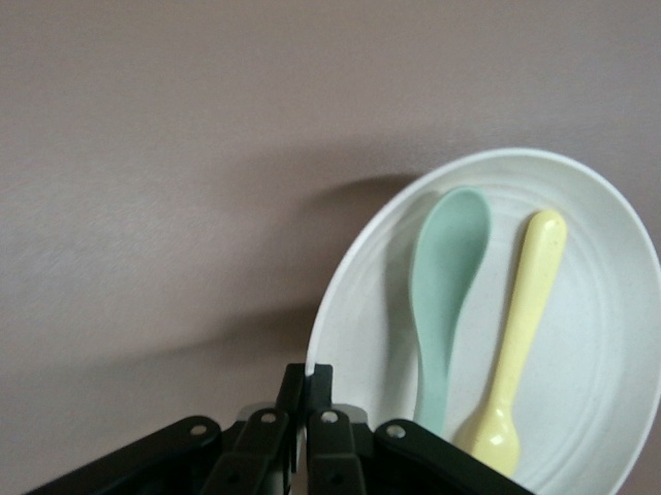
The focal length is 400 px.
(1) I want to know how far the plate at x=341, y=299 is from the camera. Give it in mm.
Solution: 187 millimeters.
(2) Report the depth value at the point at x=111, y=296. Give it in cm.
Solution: 19.7 centimeters.
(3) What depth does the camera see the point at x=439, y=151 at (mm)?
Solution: 219 millimeters.
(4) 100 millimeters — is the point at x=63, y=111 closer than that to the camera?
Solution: No.
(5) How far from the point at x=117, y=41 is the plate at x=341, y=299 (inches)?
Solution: 6.3 inches.
